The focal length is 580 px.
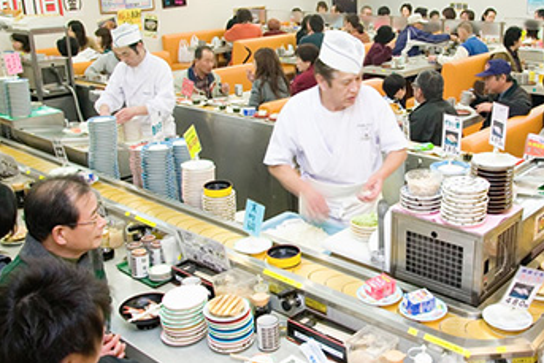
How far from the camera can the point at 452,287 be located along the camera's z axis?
224cm

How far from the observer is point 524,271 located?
7.27 ft

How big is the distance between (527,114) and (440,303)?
4129mm

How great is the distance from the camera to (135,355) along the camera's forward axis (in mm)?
2488

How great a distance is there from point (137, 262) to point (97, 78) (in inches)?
198

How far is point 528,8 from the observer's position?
14067 mm

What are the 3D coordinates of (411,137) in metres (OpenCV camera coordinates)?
(1.28, -0.41, 5.21)

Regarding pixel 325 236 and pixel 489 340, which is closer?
pixel 489 340

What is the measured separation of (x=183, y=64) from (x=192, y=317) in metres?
10.3

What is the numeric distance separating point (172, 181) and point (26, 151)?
1.63 metres

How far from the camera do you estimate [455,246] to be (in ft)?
7.05

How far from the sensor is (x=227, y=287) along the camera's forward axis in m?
2.65

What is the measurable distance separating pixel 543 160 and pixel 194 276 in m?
1.94

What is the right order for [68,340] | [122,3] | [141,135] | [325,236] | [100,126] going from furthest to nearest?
[122,3], [141,135], [100,126], [325,236], [68,340]

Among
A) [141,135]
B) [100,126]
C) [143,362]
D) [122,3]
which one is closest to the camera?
[143,362]

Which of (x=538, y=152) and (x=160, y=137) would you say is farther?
(x=160, y=137)

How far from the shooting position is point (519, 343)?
1.97 m

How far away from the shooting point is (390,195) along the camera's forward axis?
13.6 feet

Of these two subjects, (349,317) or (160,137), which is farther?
(160,137)

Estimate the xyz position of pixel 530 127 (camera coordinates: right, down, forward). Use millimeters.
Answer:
(2456, -513, 5283)

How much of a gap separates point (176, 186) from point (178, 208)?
347 mm

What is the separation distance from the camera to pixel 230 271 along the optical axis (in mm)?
2728

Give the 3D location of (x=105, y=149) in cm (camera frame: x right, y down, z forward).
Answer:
(-110, -22, 409)
